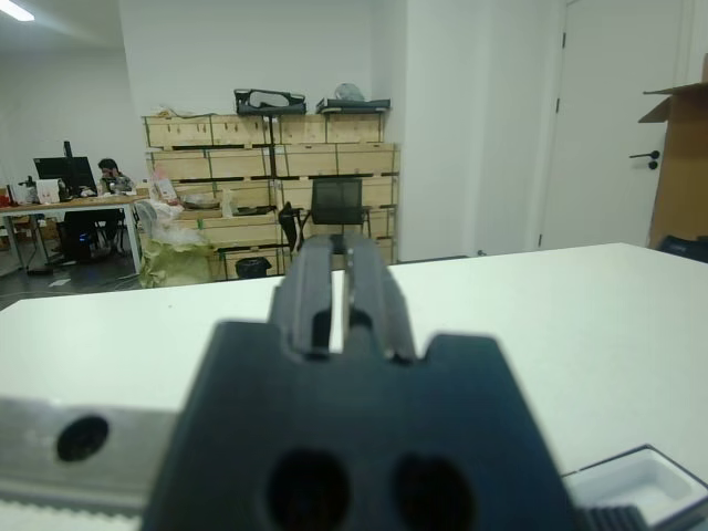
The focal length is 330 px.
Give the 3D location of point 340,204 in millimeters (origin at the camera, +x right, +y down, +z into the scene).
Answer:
(44, -491, 2557)

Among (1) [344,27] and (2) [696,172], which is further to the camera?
(1) [344,27]

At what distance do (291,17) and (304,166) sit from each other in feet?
4.398

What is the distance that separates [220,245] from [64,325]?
2.188 metres

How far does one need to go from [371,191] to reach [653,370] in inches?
104.31

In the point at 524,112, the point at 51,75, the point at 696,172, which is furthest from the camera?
the point at 51,75

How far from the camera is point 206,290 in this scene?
62.9cm

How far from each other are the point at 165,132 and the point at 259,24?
1250mm

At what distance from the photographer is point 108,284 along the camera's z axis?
8.707 ft

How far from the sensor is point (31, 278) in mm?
2913

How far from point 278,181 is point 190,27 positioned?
153.0 cm

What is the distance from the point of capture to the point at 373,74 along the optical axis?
3050 millimetres

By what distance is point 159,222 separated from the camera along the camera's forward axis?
2.338 meters

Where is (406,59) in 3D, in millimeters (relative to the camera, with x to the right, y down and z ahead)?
(551, -1591, 2497)

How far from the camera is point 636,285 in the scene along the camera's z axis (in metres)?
0.567

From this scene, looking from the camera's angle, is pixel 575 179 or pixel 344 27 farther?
pixel 344 27

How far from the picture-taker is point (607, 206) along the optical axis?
2226mm

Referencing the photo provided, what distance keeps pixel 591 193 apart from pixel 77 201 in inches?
157.94

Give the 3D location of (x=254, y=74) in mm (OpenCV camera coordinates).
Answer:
(-711, -1718, 2916)

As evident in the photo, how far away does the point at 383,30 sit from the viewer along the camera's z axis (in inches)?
108.49

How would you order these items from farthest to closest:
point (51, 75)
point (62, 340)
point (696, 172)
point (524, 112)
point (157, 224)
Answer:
point (51, 75) → point (524, 112) → point (157, 224) → point (696, 172) → point (62, 340)

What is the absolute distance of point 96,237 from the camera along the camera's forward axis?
11.080 feet
